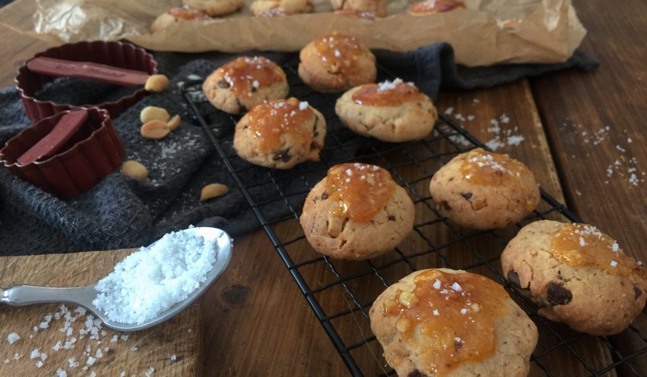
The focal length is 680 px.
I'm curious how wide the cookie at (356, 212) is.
5.7 cm
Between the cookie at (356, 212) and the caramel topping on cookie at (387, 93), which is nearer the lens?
The cookie
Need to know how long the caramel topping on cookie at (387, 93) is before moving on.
4.3 cm
